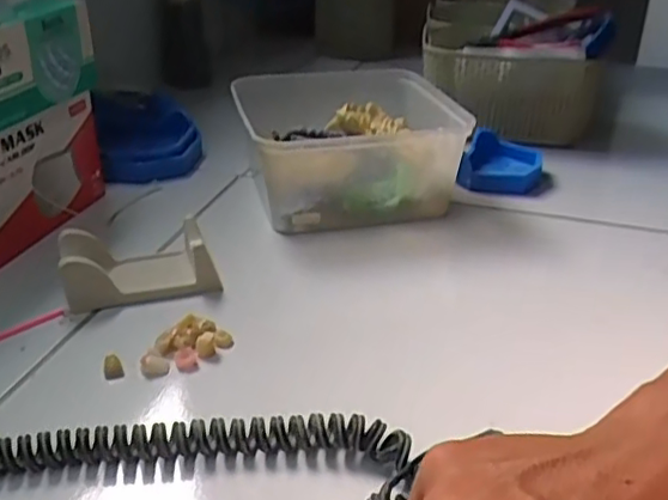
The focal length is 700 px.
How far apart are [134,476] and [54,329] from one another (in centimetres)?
12.1

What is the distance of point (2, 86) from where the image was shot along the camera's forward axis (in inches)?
16.42

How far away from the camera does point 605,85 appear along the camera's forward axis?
26.66 inches

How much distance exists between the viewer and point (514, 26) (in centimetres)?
69.4

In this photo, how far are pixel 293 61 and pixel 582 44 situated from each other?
47.5 centimetres

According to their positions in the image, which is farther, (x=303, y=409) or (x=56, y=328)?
(x=303, y=409)

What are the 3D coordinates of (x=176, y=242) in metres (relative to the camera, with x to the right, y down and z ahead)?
(-0.106, -0.005, 0.472)

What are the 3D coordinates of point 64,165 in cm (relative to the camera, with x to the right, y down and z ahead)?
(-18.8, -5.9, 49.0)

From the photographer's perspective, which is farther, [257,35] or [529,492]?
[257,35]

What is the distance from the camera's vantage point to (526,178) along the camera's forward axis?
573mm

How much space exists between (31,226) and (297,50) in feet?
1.913

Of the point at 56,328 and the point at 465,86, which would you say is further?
the point at 465,86

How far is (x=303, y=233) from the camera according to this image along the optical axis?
503mm

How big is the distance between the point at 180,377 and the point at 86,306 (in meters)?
0.092

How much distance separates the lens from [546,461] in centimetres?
22.1

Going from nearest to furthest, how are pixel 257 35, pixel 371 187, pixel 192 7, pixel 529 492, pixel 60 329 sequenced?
pixel 529 492 < pixel 60 329 < pixel 371 187 < pixel 192 7 < pixel 257 35

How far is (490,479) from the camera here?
0.710ft

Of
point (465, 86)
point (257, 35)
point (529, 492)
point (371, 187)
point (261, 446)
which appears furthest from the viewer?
point (257, 35)

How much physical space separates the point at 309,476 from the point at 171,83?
607 mm

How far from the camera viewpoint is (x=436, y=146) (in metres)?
0.503

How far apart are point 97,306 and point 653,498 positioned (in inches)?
12.48

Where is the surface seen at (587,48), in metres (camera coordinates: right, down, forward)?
(0.217, -0.173, 0.601)

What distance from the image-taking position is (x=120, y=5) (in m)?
0.704
